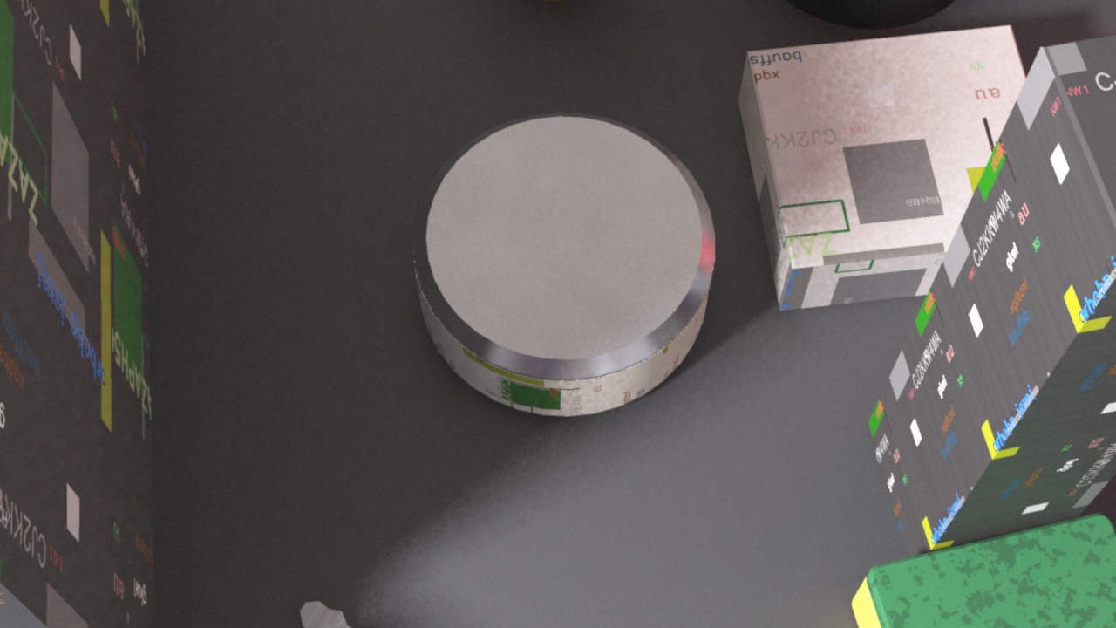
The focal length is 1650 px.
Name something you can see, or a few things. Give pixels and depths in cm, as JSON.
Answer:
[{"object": "box", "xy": [872, 155], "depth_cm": 47.9}]

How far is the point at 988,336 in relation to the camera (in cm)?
36.0

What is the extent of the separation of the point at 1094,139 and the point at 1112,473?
5.36 inches

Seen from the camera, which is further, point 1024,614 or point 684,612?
point 684,612

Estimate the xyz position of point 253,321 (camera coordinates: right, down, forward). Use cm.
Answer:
(-9.0, 0.2, 48.8)

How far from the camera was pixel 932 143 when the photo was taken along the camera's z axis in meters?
0.481

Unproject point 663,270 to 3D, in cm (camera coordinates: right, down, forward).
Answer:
(2.9, -1.2, 45.6)

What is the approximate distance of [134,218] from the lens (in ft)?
1.580

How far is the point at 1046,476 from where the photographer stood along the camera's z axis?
39.5 cm

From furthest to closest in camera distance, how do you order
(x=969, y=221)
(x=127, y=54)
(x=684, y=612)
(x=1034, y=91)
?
(x=127, y=54)
(x=684, y=612)
(x=969, y=221)
(x=1034, y=91)

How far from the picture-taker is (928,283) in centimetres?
48.4

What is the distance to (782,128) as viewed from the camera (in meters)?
0.483

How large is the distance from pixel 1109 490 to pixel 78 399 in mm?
281

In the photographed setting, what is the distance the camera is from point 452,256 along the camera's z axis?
18.02 inches

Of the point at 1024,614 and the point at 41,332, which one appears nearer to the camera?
the point at 41,332

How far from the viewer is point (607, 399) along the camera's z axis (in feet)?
1.519

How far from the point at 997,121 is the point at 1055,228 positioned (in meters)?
0.179

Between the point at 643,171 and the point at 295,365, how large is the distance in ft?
0.379
